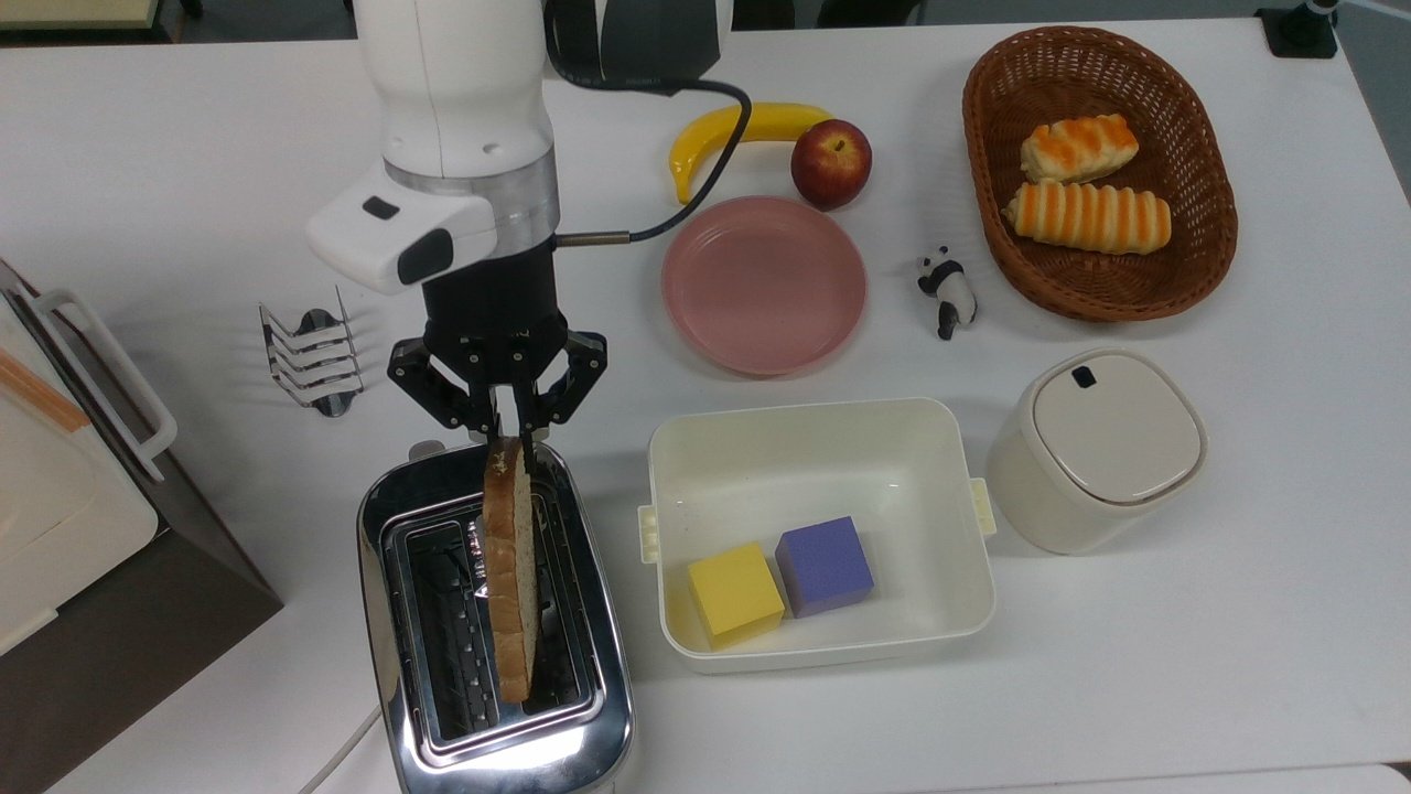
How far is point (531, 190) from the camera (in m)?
0.502
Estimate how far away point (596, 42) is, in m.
0.515
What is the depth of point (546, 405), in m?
0.624
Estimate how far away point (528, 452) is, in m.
0.639
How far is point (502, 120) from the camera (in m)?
0.473
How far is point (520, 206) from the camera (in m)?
0.501
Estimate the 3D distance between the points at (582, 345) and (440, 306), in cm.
9.2
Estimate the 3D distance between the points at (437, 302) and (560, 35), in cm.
15.7
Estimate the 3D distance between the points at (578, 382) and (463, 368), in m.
0.069
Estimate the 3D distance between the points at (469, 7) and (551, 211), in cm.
12.0
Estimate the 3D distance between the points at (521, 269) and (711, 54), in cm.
15.6
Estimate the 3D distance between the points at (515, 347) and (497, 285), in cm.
6.2
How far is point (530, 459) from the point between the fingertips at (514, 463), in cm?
2.2
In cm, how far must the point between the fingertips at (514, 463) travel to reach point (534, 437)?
3.4
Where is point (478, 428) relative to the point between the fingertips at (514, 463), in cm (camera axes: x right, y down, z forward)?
-1.5, -2.5, -3.9
